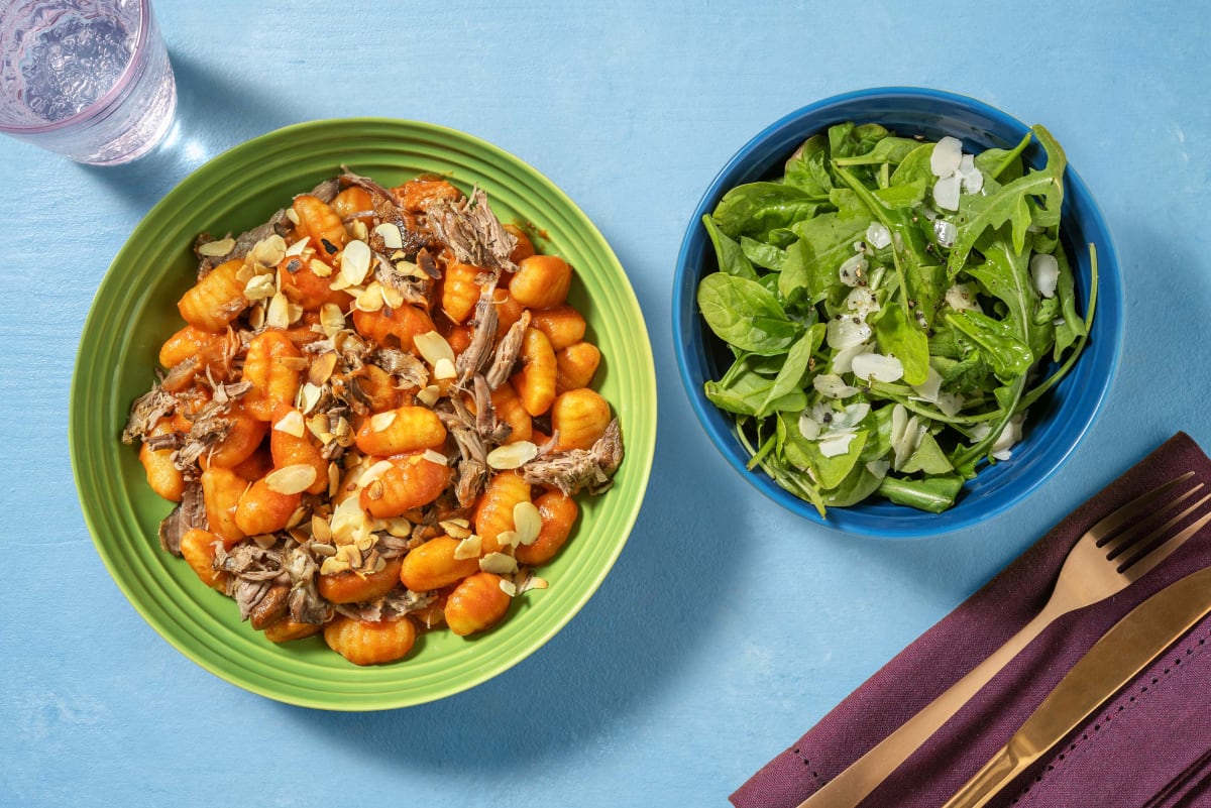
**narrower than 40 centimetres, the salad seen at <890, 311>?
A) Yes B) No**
A

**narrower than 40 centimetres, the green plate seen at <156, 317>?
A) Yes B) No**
A

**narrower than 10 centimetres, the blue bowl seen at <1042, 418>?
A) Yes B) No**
B

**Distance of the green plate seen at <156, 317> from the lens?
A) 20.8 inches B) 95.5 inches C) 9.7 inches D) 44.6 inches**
A

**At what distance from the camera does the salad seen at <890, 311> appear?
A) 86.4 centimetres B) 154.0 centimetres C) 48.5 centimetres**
C

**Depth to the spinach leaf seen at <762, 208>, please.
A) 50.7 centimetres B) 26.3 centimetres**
A

